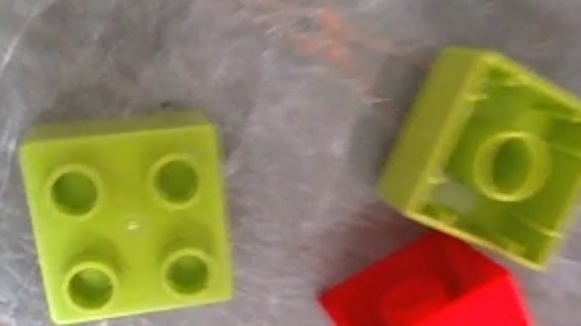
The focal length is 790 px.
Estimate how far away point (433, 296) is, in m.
0.148
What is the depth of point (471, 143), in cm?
14.4
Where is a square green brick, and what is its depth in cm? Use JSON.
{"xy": [499, 153], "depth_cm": 14.9}
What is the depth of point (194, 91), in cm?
14.7
